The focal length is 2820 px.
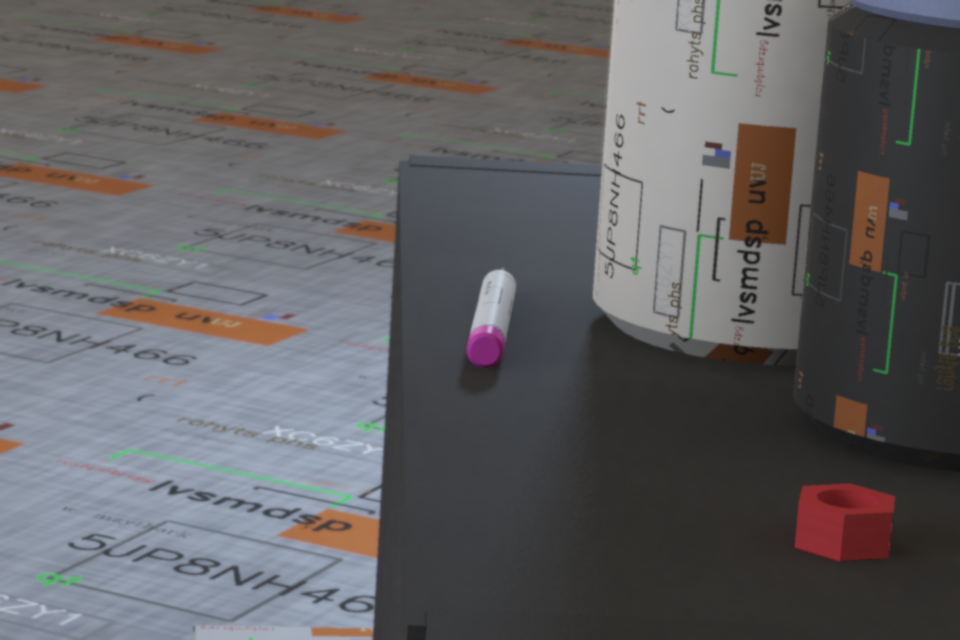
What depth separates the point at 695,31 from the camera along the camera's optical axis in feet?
2.323

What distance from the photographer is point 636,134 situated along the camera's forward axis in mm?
727

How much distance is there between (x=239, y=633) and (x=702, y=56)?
491 mm

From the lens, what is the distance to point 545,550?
572 millimetres

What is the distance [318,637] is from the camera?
44.67 inches

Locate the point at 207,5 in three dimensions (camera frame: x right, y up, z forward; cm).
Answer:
(-29.2, 33.7, 301.5)

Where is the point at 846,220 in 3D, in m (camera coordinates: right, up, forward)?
(0.084, 0.023, 0.642)

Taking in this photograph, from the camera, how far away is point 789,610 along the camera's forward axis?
546 millimetres

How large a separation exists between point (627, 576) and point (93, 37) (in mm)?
2255

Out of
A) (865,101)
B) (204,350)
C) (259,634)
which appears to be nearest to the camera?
(865,101)

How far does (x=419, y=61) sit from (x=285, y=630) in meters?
1.637

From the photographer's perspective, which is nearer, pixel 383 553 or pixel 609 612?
pixel 609 612

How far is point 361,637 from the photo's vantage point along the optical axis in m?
1.138

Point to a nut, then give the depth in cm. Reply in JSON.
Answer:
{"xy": [844, 522], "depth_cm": 57.4}

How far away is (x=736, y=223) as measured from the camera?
2.341 ft

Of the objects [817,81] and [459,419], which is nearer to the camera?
[459,419]

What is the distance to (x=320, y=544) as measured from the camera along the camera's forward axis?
51.83 inches

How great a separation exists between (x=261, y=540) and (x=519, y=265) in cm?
52.3
